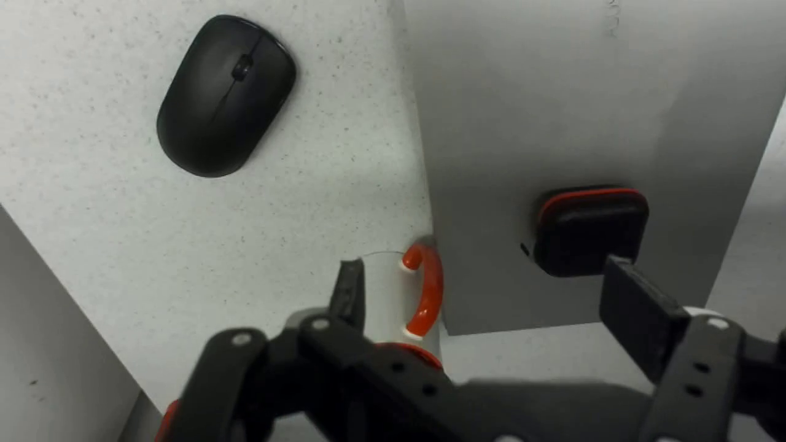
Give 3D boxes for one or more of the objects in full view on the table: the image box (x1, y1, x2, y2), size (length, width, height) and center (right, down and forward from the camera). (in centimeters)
- black computer mouse: [157, 15, 296, 177]; [10.7, 6.0, 2.4]; [-10.9, -7.8, 29.4] cm

